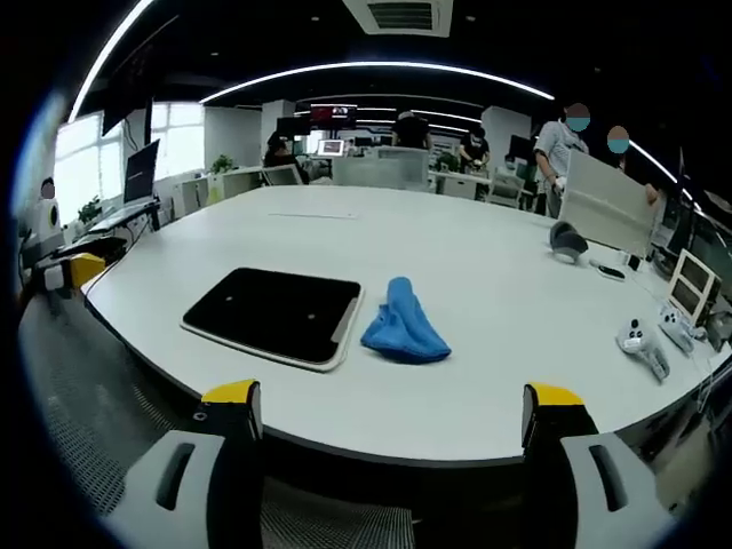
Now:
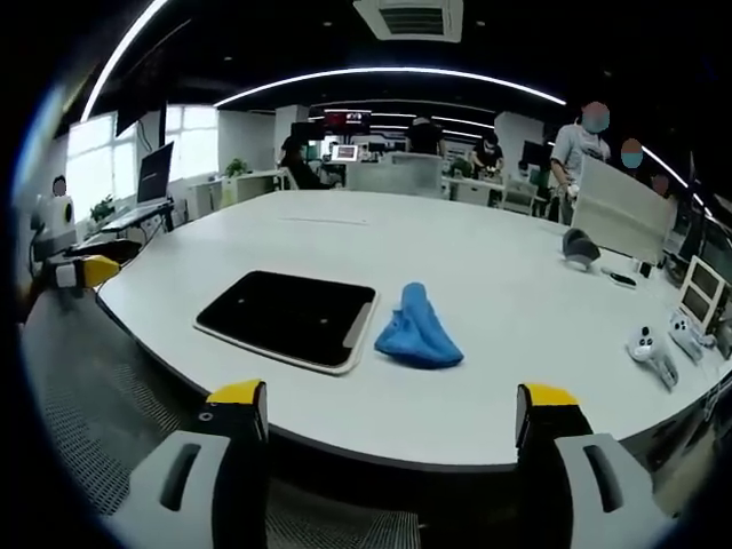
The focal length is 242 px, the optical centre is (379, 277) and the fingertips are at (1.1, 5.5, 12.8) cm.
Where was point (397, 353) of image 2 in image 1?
[384, 349]
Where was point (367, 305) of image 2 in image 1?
[354, 301]
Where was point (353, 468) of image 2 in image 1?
[348, 466]
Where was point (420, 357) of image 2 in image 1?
[407, 352]
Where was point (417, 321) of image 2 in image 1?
[404, 316]
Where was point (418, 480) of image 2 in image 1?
[413, 477]
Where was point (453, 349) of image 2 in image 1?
[440, 343]
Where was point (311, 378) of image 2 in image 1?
[299, 375]
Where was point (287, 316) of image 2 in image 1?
[274, 313]
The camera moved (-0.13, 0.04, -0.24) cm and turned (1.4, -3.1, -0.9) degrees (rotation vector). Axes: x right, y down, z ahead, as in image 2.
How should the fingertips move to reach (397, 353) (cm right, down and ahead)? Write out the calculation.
In image 1: (384, 349)
Lens distortion: small
With the camera's turn undone = (384, 349) rotated by (-1.4, 3.1, 0.9) degrees = (396, 356)
Shift in y = 356 - 353 = 3 px, too small to triangulate
Depth by eye ~ 23.4 cm
Right of the camera ~ 1.8 cm
Down from the camera ~ 7.7 cm
From the fingertips = (right, down, depth) - fingertips = (1.8, 7.7, 23.4) - (1.1, 5.5, 12.8) = (0.7, 2.2, 10.6) cm
Would the fingertips close on that exact spot? no
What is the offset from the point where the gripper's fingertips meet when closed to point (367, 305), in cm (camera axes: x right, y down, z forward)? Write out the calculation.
In image 1: (354, 301)
Lens distortion: small
With the camera's turn undone = (354, 301) rotated by (-1.4, 3.1, 0.9) degrees = (367, 307)
Shift in y = 307 - 305 = 2 px, too small to triangulate
Depth by eye ~ 31.5 cm
Right of the camera = (x - centre x) * depth / focal length = (367 - 379) * 31.5 / 242 = -1.6 cm
Down from the camera = (y - centre y) * depth / focal length = (305 - 277) * 31.5 / 242 = 3.6 cm
From the fingertips = (right, down, depth) - fingertips = (-1.6, 3.6, 31.5) - (1.1, 5.5, 12.8) = (-2.7, -1.9, 18.7) cm
Would the fingertips close on that exact spot? no
